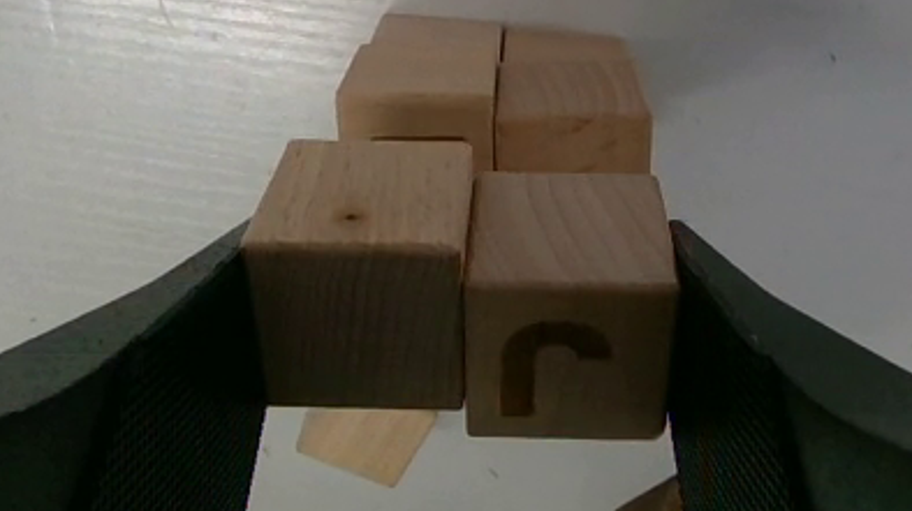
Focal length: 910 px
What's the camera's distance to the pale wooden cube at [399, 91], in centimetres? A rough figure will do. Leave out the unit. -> 17
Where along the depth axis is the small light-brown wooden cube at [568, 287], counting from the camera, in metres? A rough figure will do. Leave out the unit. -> 0.12
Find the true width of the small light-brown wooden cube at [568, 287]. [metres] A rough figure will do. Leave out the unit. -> 0.03
